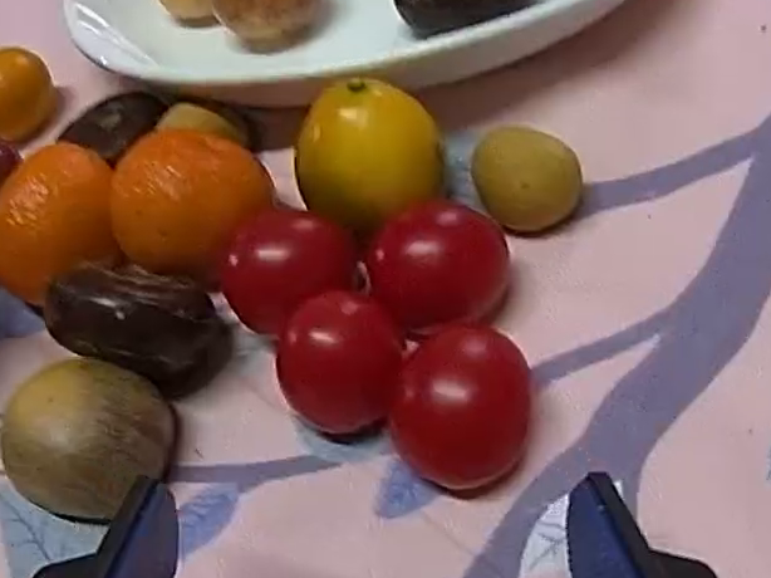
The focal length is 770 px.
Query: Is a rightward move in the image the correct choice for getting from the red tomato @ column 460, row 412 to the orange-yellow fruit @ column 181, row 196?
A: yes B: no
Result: B
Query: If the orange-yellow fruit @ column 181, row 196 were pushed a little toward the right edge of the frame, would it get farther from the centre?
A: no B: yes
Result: A
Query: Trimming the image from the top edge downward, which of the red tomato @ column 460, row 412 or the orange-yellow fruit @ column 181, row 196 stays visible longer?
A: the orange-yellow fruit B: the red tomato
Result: B
